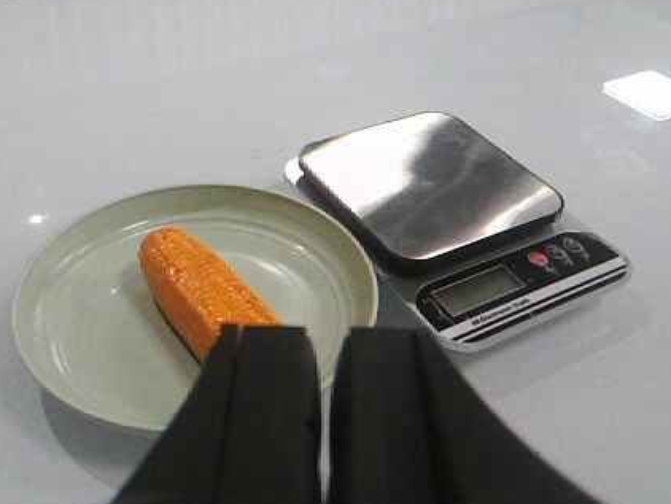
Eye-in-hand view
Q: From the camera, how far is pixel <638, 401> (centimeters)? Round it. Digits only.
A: 43
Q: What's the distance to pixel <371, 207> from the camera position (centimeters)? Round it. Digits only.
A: 48
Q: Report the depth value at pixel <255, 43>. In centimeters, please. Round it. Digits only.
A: 75
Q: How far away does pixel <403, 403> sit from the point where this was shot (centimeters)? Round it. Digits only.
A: 10
